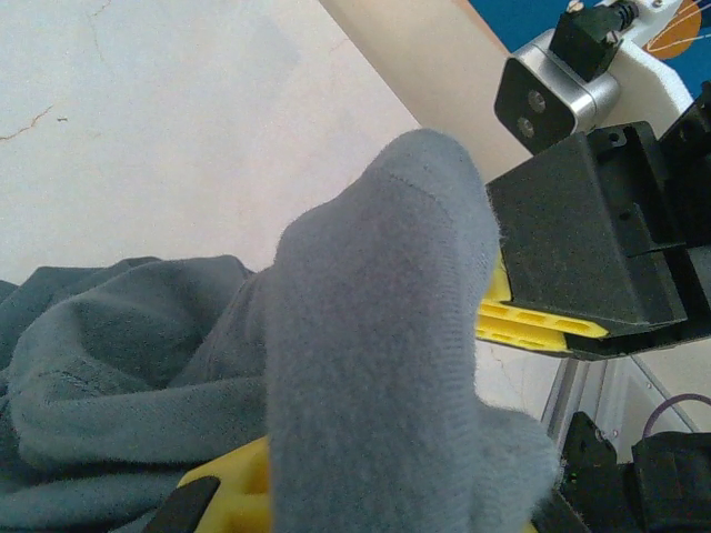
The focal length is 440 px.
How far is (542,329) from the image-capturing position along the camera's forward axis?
0.478 ft

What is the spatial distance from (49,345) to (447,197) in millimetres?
189

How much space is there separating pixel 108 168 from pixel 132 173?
0.02 metres

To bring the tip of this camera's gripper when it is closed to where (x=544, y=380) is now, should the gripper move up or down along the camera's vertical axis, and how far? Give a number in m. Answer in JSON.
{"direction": "down", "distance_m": 0.097}

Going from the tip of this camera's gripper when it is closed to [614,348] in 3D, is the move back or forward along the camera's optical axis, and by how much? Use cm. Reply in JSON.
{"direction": "forward", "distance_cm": 5.8}

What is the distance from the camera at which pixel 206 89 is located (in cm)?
40.6

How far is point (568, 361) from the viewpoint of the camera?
0.55m

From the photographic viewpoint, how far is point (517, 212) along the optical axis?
124 mm

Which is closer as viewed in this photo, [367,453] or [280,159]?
[367,453]

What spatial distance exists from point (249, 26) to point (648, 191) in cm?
48.0

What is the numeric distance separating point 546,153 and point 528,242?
0.03 meters

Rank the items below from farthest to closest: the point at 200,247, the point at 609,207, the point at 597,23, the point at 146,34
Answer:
the point at 146,34 → the point at 200,247 → the point at 597,23 → the point at 609,207

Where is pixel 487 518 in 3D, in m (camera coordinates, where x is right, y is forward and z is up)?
(0.017, 0.055, -0.032)

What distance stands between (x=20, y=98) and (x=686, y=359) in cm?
81.8

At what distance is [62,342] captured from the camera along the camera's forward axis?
0.611ft

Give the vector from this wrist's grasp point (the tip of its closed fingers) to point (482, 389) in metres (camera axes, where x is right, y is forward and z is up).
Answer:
(0.125, 0.341, -0.088)

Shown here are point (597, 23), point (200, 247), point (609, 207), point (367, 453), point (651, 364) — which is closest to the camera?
point (367, 453)

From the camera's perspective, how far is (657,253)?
0.12 metres

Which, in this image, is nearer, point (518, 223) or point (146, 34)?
point (518, 223)

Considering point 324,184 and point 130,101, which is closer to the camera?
point 130,101

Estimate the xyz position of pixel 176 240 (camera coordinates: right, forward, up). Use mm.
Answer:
(-133, 322, 19)

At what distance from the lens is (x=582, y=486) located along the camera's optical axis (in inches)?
16.24

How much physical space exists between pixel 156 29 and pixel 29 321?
1.001 feet

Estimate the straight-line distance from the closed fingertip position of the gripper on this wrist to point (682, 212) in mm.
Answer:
106

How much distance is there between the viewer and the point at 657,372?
652mm

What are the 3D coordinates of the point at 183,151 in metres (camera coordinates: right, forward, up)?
(-0.143, 0.361, 0.095)

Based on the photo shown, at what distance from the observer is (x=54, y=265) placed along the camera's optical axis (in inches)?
10.58
